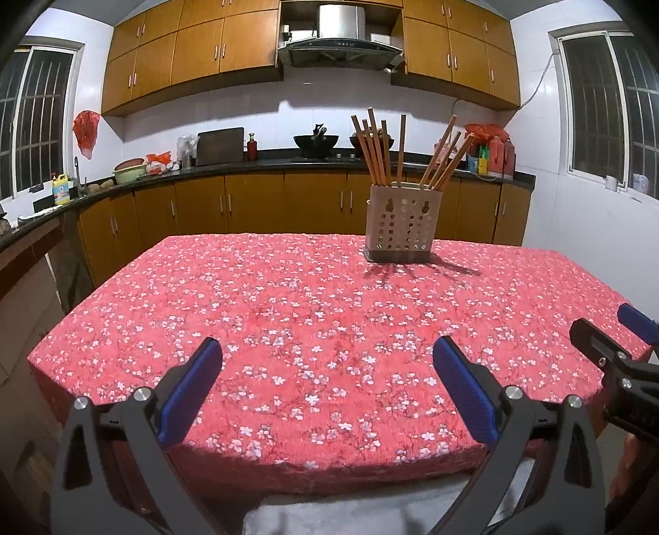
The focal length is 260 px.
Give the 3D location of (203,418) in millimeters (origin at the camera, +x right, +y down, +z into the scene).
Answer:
(-108, 129, 172)

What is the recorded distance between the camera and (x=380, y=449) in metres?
0.159

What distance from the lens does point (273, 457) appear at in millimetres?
150

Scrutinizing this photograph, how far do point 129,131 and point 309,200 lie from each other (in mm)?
2035

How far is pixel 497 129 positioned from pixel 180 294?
251.9 cm

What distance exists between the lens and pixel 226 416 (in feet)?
0.583

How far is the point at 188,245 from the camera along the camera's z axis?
0.536 metres

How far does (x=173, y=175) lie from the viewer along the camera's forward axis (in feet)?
4.542

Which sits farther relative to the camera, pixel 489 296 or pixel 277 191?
pixel 277 191

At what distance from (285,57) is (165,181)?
122.3 cm

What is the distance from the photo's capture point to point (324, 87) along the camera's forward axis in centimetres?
169.6

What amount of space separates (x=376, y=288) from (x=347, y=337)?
122 millimetres

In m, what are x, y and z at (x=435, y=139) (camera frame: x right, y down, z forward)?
(0.921, -1.120, 1.899)

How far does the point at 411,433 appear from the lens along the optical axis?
0.169 metres

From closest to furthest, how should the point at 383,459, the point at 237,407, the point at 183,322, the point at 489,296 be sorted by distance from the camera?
the point at 383,459, the point at 237,407, the point at 183,322, the point at 489,296

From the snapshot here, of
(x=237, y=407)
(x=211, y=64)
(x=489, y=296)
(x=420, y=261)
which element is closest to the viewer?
(x=237, y=407)

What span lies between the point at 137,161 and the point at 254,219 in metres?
1.324

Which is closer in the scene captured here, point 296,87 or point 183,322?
point 183,322

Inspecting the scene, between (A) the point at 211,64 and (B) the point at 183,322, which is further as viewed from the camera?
(A) the point at 211,64

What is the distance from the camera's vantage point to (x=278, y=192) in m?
1.502

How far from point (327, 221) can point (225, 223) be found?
0.670 meters

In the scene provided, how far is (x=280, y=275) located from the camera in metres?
0.417

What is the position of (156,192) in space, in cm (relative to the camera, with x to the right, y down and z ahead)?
(-119.5, -52.0, 141.7)
